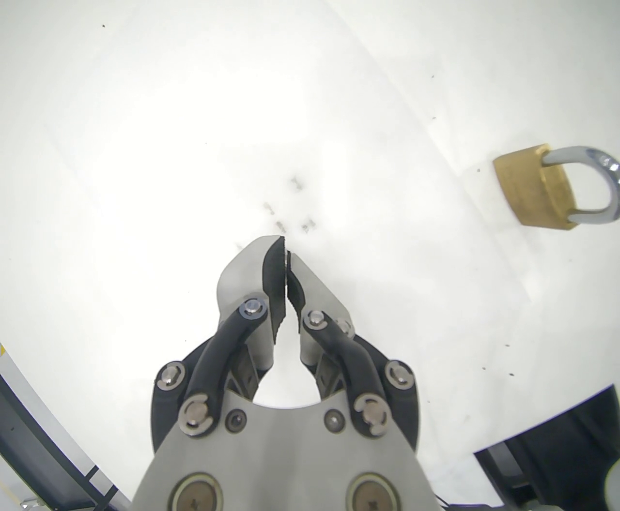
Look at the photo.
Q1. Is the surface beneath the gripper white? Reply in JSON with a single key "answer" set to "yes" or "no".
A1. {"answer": "yes"}

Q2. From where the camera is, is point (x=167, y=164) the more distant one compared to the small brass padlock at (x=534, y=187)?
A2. yes

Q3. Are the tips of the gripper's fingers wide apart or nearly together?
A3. Nearly together

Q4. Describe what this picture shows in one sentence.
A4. A robot gripper points over a white surface with a few dark marks, and a brass padlock with a silver shackle lies off to the right.

